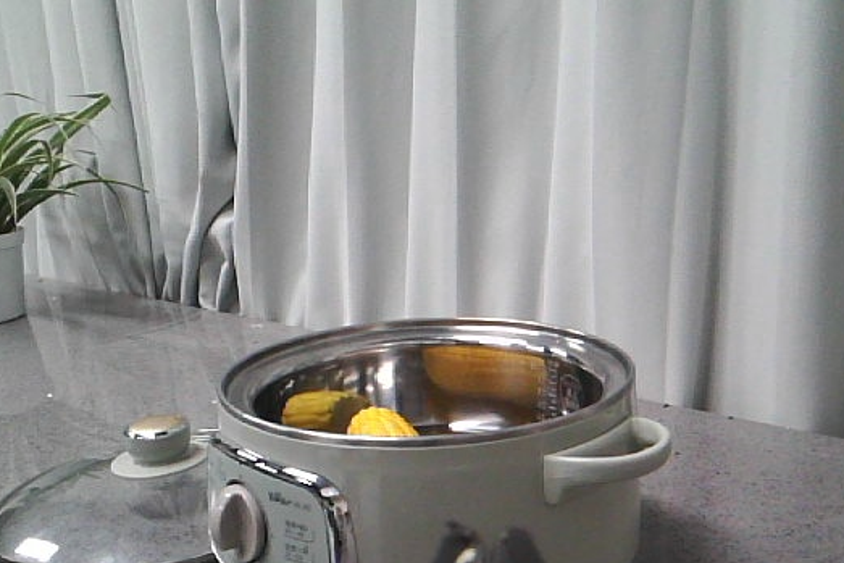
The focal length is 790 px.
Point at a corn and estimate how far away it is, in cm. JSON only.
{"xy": [376, 421], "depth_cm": 49.0}
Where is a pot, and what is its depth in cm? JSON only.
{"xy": [330, 521], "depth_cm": 35.2}
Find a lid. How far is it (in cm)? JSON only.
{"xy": [97, 521], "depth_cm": 55.7}
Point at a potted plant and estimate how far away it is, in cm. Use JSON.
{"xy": [18, 168], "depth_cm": 120.4}
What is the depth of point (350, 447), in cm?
34.7
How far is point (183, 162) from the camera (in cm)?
119.6
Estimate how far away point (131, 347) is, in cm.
101.0
